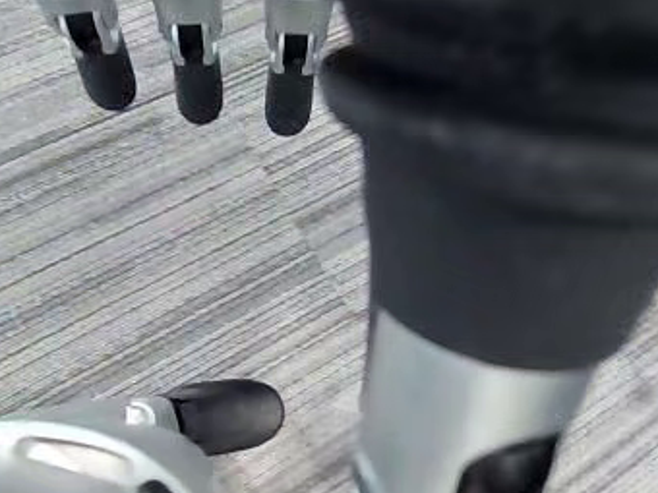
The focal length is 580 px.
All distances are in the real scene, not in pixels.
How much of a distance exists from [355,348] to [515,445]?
505 millimetres

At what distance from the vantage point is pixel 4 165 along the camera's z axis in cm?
52.0

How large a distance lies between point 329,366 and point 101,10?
46.1 cm

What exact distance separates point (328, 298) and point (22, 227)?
0.298 m

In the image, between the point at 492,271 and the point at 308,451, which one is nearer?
the point at 492,271

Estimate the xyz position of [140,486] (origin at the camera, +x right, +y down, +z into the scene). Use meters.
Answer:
(-0.067, 0.084, 0.198)

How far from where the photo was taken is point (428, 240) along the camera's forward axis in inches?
2.27

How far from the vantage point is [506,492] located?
82 millimetres

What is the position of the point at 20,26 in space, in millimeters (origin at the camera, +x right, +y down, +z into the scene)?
(-313, -223, 556)

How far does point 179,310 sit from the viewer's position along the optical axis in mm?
531

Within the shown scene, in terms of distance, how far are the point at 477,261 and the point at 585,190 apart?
0.012m

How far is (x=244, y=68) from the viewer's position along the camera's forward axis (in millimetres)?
605

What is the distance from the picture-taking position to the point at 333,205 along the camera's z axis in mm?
595

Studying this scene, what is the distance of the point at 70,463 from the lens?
177 mm

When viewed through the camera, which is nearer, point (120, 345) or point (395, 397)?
point (395, 397)

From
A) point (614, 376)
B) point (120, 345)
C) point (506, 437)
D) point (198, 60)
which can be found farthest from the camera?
point (614, 376)

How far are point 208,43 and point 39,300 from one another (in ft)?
1.380

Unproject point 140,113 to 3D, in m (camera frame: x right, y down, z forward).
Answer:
(-0.191, -0.134, 0.565)

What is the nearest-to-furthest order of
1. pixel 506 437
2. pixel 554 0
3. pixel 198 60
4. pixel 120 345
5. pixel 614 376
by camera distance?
1. pixel 554 0
2. pixel 506 437
3. pixel 198 60
4. pixel 120 345
5. pixel 614 376

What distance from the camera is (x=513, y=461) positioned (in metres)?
0.072

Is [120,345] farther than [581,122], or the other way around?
[120,345]

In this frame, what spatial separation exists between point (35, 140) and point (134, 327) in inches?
8.15

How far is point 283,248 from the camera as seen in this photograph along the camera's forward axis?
0.571 metres
